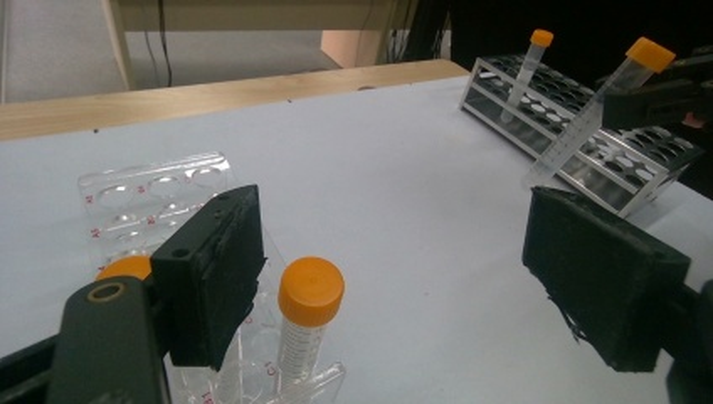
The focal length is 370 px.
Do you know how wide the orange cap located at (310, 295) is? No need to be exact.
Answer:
2 centimeters
